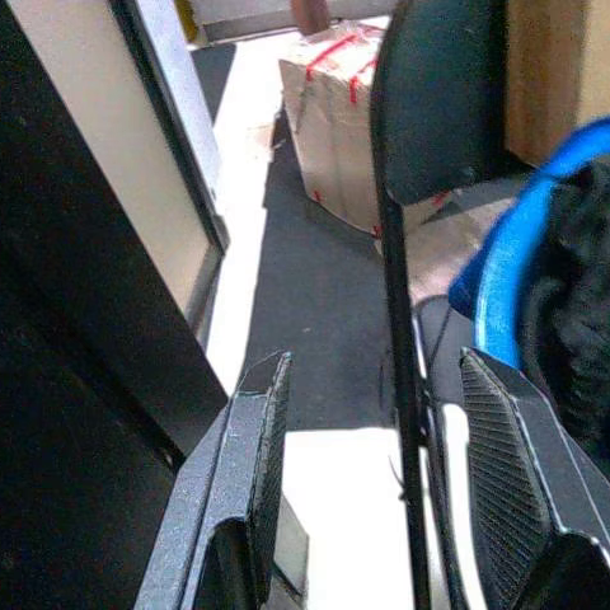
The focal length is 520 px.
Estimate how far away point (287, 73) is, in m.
0.99
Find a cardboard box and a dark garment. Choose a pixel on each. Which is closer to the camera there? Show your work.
Cardboard box: at (327, 70), depth ≈ 92.3 cm
Dark garment: at (599, 253), depth ≈ 19.4 cm
Depths: 19.4 < 92.3
Answer: dark garment
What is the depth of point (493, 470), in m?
0.09
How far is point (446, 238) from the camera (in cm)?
107.0
